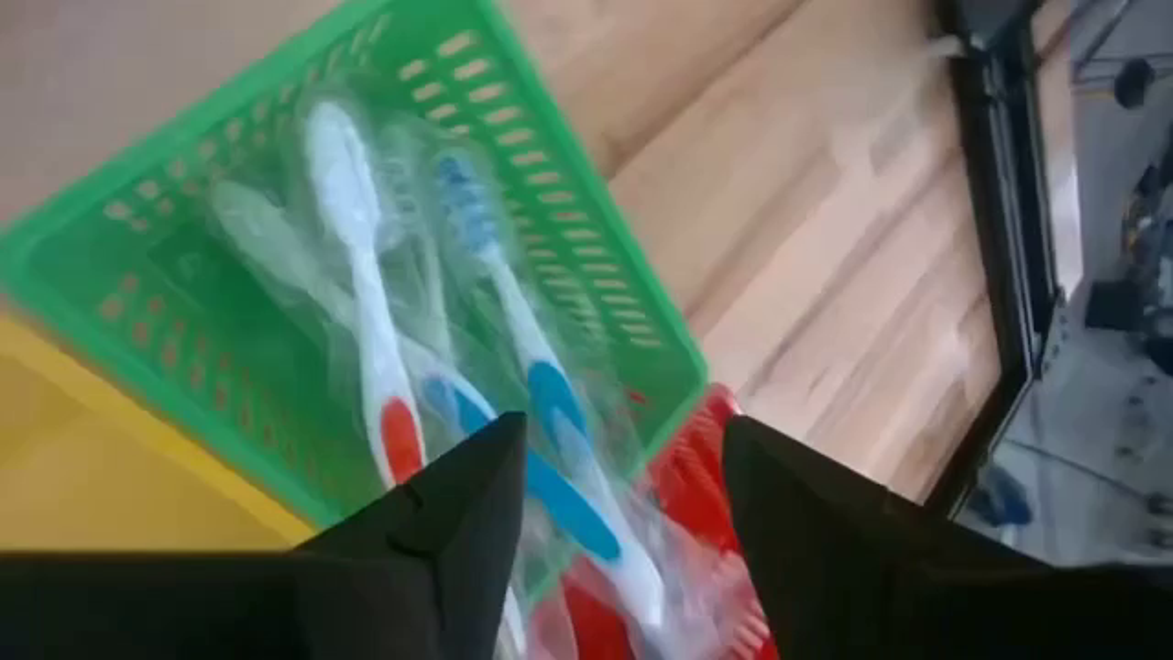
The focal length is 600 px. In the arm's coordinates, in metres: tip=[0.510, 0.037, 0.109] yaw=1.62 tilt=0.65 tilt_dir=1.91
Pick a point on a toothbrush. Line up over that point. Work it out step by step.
Toothbrush: at (349, 204)
Spot straight below the gripper: (473, 367)
Offset right in the image ≈ -0.030 m
Offset up in the image ≈ 0.043 m
Image right, in the arm's axes = (cos(yaw), sin(yaw)) = (cos(1.62), sin(1.62)) = (-0.049, 0.999)
Image up, in the arm's axes = (-sin(yaw), cos(yaw)) = (-0.999, -0.049)
Move = offset right × image right + offset up × image up = -0.030 × (-0.049, 0.999) + 0.043 × (-0.999, -0.049) = (-0.041, -0.032) m
New position = tip + move = (0.510, 0.037) + (-0.041, -0.032) = (0.469, 0.005) m
Distance to move = √((-0.041)² + (-0.032)²) = 0.052 m
Already lined up (within 0.02 m)? 0.052 ≥ 0.02, so no
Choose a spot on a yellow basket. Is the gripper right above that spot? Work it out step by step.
Yellow basket: at (112, 484)
Spot straight below the gripper: (473, 367)
Offset right in the image ≈ -0.084 m
Offset up in the image ≈ -0.030 m
Image right, in the arm's axes = (cos(yaw), sin(yaw)) = (cos(1.62), sin(1.62)) = (-0.049, 0.999)
Image up, in the arm's axes = (-sin(yaw), cos(yaw)) = (-0.999, -0.049)
Move = offset right × image right + offset up × image up = -0.084 × (-0.049, 0.999) + (-0.030) × (-0.999, -0.049) = (0.034, -0.082) m
New position = tip + move = (0.510, 0.037) + (0.034, -0.082) = (0.544, -0.045) m
Distance to move = √(0.034² + (-0.082)²) = 0.089 m
Lined up (within 0.02 m)? 0.089 ≥ 0.02, so no
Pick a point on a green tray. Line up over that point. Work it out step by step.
Green tray: at (120, 268)
Spot straight below the gripper: (473, 367)
Offset right in the image ≈ -0.075 m
Offset up in the image ≈ 0.029 m
Image right, in the arm's axes = (cos(yaw), sin(yaw)) = (cos(1.62), sin(1.62)) = (-0.049, 0.999)
Image up, in the arm's axes = (-sin(yaw), cos(yaw)) = (-0.999, -0.049)
Move = offset right × image right + offset up × image up = -0.075 × (-0.049, 0.999) + 0.029 × (-0.999, -0.049) = (-0.025, -0.076) m
New position = tip + move = (0.510, 0.037) + (-0.025, -0.076) = (0.485, -0.039) m
Distance to move = √((-0.025)² + (-0.076)²) = 0.080 m
Already lined up (within 0.02 m)? 0.080 ≥ 0.02, so no
